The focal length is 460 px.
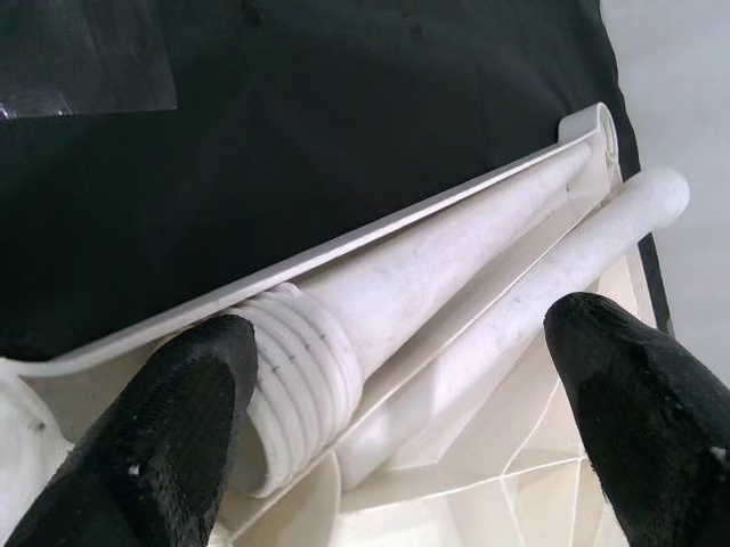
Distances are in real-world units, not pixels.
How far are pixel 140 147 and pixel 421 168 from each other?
0.448ft

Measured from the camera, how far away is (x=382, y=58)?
0.719 feet

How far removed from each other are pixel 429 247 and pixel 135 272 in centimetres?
9.9

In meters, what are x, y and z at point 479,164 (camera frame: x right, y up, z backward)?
(0.069, 0.062, -0.278)

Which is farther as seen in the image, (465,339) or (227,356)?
(465,339)

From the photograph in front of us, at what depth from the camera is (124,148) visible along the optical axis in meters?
0.132

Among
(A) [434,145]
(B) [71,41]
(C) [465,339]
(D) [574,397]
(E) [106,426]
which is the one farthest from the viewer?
(A) [434,145]

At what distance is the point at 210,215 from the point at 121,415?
95 millimetres

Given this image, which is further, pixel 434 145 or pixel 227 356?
pixel 434 145

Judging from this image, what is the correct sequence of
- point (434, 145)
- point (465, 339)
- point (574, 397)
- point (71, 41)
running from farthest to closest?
point (434, 145) > point (465, 339) > point (71, 41) > point (574, 397)

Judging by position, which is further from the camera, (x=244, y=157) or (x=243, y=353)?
(x=244, y=157)

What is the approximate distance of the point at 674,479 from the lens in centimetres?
6.1

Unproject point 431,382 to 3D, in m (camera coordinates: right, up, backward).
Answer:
(0.022, -0.040, -0.158)

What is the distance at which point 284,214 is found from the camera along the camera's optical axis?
17.1 cm

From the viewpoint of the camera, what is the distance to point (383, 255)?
155 millimetres

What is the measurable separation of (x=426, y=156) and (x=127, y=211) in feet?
0.494

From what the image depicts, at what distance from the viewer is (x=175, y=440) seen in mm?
64

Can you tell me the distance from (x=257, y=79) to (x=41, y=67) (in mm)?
69

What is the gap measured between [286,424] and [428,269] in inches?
3.22

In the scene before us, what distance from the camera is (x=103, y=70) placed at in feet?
0.418

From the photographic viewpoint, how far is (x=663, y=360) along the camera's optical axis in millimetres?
70

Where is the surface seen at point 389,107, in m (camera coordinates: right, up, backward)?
(0.011, 0.076, -0.220)

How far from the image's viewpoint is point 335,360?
0.368 feet
